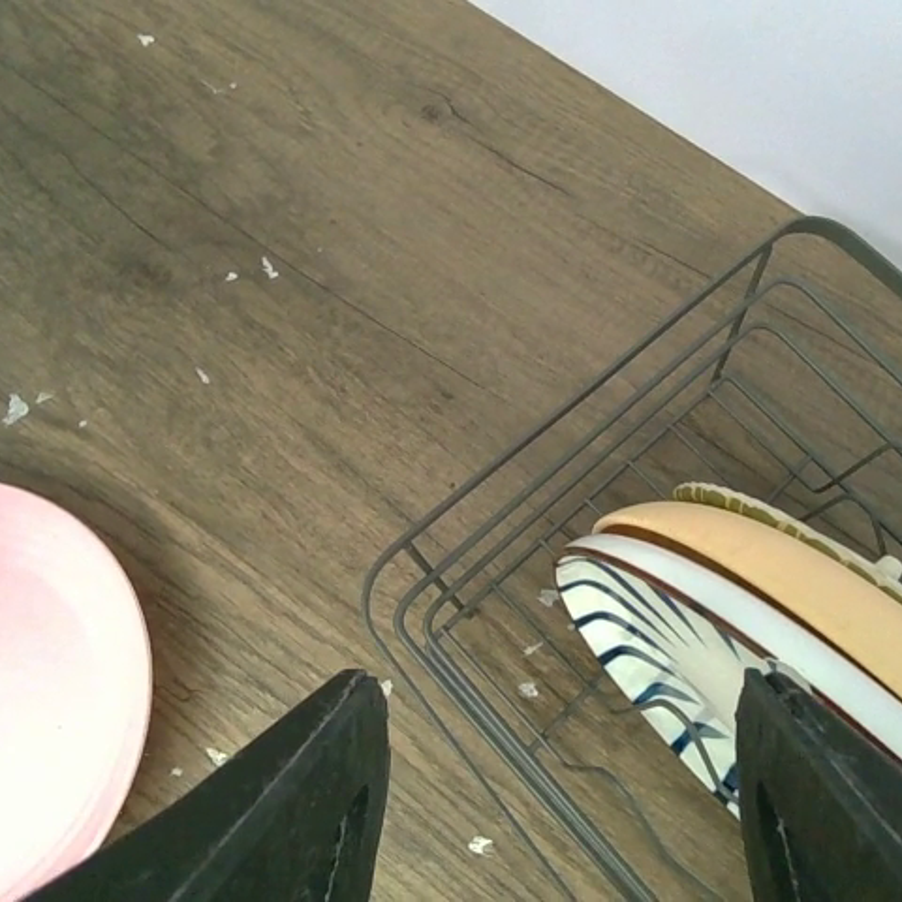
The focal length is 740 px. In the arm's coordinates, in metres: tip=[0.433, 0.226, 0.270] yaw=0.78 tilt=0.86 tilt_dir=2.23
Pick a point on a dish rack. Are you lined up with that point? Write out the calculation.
Dish rack: pixel (792, 386)
Spot straight below the gripper: (485, 754)
Error right in the picture ≈ 0.163 m
Error up in the picture ≈ 0.192 m
Picture right, in the arm's axes = (cos(yaw), sin(yaw)) = (cos(0.78), sin(0.78)) = (0.711, 0.703)
Picture up, in the arm's axes = (-sin(yaw), cos(yaw)) = (-0.703, 0.711)
Move = error right × picture right + error up × picture up = 0.163 × (0.711, 0.703) + 0.192 × (-0.703, 0.711) = (-0.019, 0.251) m
New position = tip + move = (0.433, 0.226) + (-0.019, 0.251) = (0.414, 0.477) m
Distance to move = √((-0.019)² + 0.251²) = 0.252 m
Lined up (within 0.02 m)? 0.252 ≥ 0.02, so no
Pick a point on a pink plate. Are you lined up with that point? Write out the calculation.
Pink plate: pixel (53, 653)
Spot straight below the gripper: (485, 754)
Error right in the picture ≈ -0.188 m
Error up in the picture ≈ 0.039 m
Picture right, in the arm's axes = (cos(yaw), sin(yaw)) = (cos(0.78), sin(0.78)) = (0.711, 0.703)
Picture up, in the arm's axes = (-sin(yaw), cos(yaw)) = (-0.703, 0.711)
Move = error right × picture right + error up × picture up = -0.188 × (0.711, 0.703) + 0.039 × (-0.703, 0.711) = (-0.161, -0.104) m
New position = tip + move = (0.433, 0.226) + (-0.161, -0.104) = (0.272, 0.122) m
Distance to move = √((-0.161)² + (-0.104)²) = 0.192 m
Lined up (within 0.02 m)? 0.192 ≥ 0.02, so no
